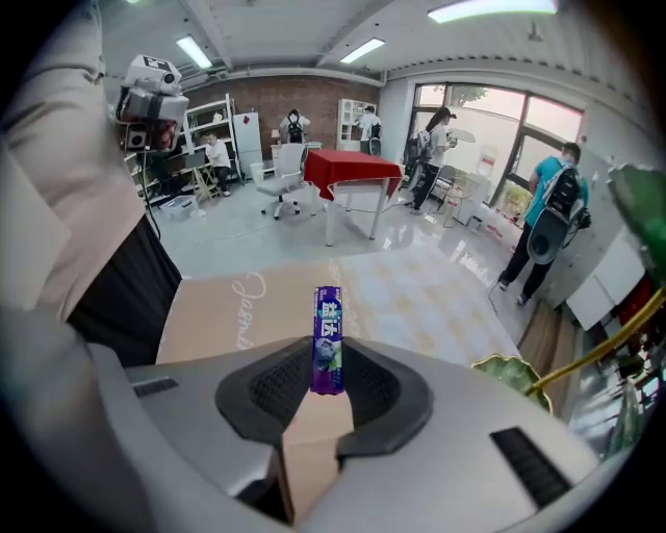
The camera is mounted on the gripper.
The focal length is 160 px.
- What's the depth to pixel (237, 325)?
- approximately 8.1 inches
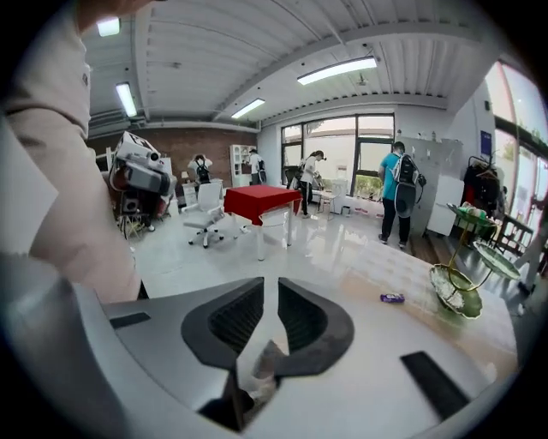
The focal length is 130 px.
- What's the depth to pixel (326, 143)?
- approximately 129.8 inches
